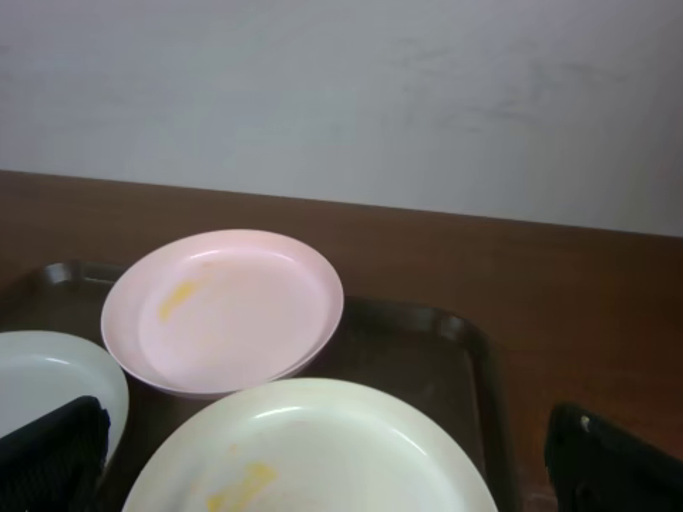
How far does the camera sit from point (201, 160) in centimeters? Return JSON.
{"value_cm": 62.7}
How far does the camera sit from point (235, 84) in centimeters? Return JSON.
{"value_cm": 57.5}
How far does the camera sit from point (342, 488) in centimeters? Return JSON.
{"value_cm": 25.7}
How far does the camera sit from point (226, 265) in centimeters? Return JSON.
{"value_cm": 42.2}
How far does the camera sit from point (310, 303) in centimeters? Return JSON.
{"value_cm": 38.7}
How far does the camera sit from point (411, 279) in centimeters? Return JSON.
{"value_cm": 46.9}
